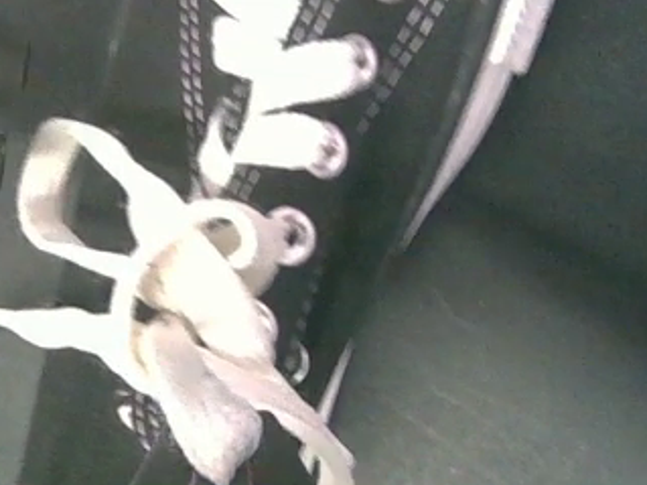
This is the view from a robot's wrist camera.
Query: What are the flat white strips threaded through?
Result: metal-rimmed eyelets
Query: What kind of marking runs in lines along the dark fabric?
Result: rows of pale stitching
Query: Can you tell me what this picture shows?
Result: A close-up of a dark sneaker with white laces tied in a bow, resting on a dark greenish surface.
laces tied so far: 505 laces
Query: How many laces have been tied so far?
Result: 505 laces
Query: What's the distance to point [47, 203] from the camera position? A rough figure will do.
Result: 17 cm
